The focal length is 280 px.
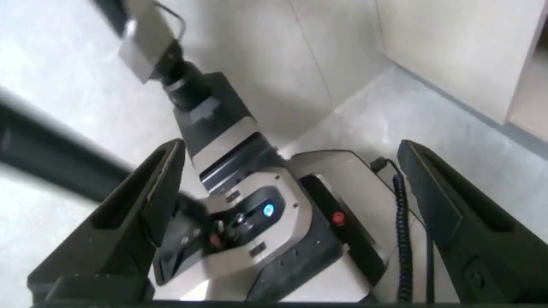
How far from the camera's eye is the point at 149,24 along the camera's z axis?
462 mm

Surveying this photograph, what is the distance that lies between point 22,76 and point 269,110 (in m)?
0.689

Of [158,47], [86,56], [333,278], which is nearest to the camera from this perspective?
[333,278]

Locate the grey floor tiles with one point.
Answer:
[445, 111]

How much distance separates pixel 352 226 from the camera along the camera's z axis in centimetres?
64.4

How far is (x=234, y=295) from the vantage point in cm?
40.5

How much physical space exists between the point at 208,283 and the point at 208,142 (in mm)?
292

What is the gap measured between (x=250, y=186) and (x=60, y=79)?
23.32 inches

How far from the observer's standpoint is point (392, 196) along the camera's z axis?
643 millimetres

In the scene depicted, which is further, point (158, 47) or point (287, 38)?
point (287, 38)

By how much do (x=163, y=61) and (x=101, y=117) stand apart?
405 millimetres

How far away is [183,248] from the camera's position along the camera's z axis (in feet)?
1.395

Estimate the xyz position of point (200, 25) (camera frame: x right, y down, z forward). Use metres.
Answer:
(-0.205, -0.359, 0.776)

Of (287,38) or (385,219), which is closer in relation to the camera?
(385,219)

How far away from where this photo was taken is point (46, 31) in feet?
2.059

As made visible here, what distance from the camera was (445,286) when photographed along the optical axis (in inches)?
22.69

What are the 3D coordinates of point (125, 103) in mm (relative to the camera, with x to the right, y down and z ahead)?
(-427, -147, 804)

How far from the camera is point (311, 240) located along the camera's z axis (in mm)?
418
